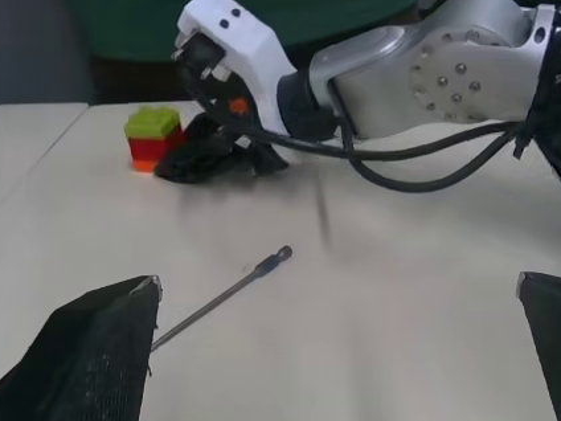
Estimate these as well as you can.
further back: the surface at (226, 352) or the surface at (326, 232) ... surface at (326, 232)
camera depth of the surface at (536, 105) (centimetres) ... 26.0
distance from the surface at (557, 331) to the surface at (33, 140) (centimetres) ... 48.8
measured distance the surface at (536, 105) to the surface at (326, 232) (centimetres) ... 13.2
the surface at (557, 331) range from camera (centimetres) ... 8.5
the surface at (301, 70) range from camera (centimetres) ... 32.3
farther target (the surface at (33, 140), the surface at (511, 244)) ... surface at (33, 140)
the surface at (511, 244) to the surface at (301, 70) dist (centimetres) ... 16.0
